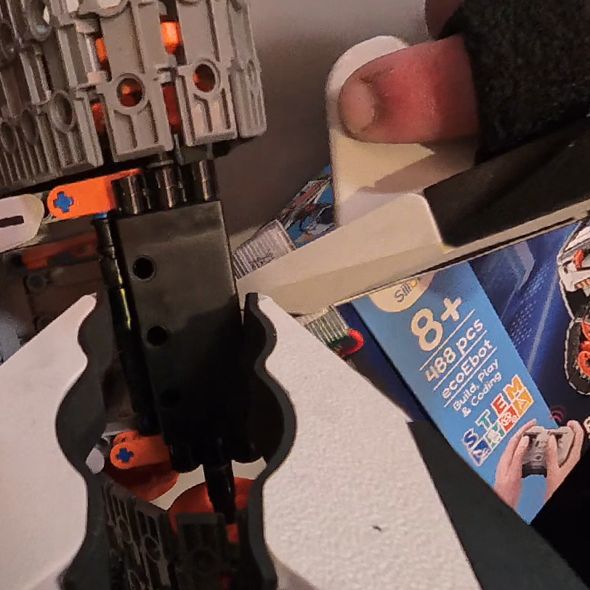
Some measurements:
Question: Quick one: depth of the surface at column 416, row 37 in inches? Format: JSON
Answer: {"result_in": 13.3}

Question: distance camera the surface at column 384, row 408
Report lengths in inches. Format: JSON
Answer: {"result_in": 3.9}

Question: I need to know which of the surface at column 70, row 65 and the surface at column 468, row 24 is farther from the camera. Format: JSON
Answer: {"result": "surface at column 468, row 24"}

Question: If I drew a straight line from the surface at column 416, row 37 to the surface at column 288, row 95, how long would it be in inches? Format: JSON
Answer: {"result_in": 3.3}

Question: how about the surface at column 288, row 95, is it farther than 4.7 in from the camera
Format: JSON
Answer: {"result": true}

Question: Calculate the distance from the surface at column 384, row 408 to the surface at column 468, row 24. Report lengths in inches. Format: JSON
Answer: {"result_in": 3.1}

